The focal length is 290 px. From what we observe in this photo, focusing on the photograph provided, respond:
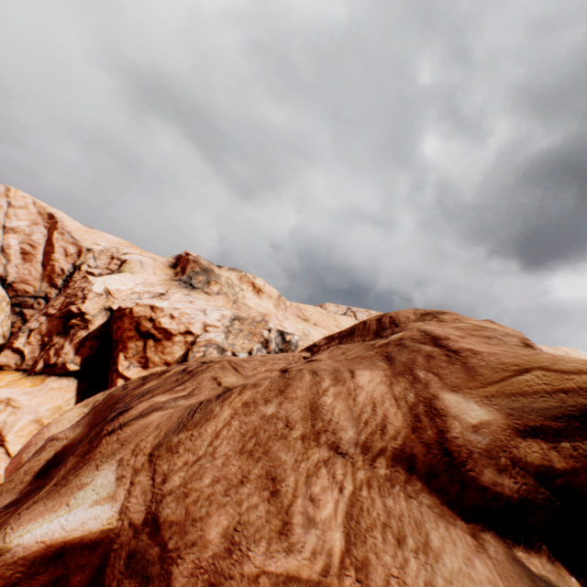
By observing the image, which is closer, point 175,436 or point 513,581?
point 513,581

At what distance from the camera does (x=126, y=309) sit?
23.8m

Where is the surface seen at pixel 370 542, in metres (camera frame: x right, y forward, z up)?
(0.98, 3.77, -3.19)

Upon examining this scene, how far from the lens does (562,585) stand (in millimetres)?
3857

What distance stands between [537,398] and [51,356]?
1210 inches

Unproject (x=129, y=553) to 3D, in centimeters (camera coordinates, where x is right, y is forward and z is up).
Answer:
(-212, 380, -336)

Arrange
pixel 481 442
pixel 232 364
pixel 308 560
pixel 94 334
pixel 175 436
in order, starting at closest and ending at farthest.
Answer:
pixel 308 560 → pixel 481 442 → pixel 175 436 → pixel 232 364 → pixel 94 334

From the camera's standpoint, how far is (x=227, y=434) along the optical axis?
4.97 meters

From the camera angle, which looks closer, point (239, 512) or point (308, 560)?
point (308, 560)

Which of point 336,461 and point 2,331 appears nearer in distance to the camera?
point 336,461

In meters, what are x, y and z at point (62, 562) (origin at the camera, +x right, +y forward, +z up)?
(-3.14, 3.99, -3.66)

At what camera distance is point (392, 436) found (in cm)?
502

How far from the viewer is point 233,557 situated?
3.59m

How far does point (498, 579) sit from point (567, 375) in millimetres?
3681

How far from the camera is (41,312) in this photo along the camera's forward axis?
2709cm

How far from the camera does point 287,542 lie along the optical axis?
3721mm

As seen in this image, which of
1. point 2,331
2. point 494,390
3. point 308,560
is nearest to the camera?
point 308,560

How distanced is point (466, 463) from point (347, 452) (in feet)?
5.91

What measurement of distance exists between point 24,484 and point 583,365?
13564mm

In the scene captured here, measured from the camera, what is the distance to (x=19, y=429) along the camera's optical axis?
20.1m

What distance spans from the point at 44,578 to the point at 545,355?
9108 millimetres

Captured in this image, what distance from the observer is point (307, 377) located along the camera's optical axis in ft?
20.4

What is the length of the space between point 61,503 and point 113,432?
4.45 ft
